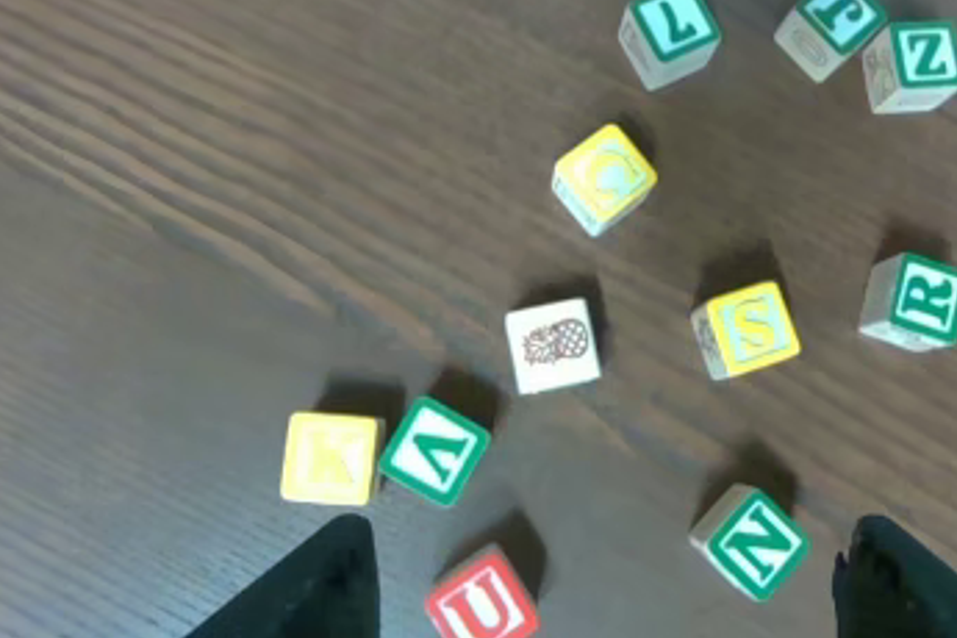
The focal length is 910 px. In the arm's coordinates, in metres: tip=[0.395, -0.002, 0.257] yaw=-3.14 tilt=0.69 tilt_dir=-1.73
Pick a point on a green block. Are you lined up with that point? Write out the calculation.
Green block: at (434, 456)
Spot straight below the gripper: (505, 486)
Gap right in the picture ~ -0.026 m
Gap up in the picture ~ 0.011 m
Picture right, in the arm's axes = (cos(yaw), sin(yaw)) = (cos(-3.14), sin(-3.14)) = (-1.000, -0.002)
Picture up, in the arm's axes = (-sin(yaw), cos(yaw)) = (0.002, -1.000)
Move = gap right * picture right + gap up * picture up = -0.026 * (-1.000, -0.002) + 0.011 * (0.002, -1.000) = (0.026, -0.011) m
Target = tip + move = (0.395, -0.002) + (0.026, -0.011) = (0.421, -0.013) m
Length of the move = sqrt(0.026**2 + (-0.011)**2) = 0.028 m
Lined up (within 0.02 m)? 0.028 >= 0.02, so no
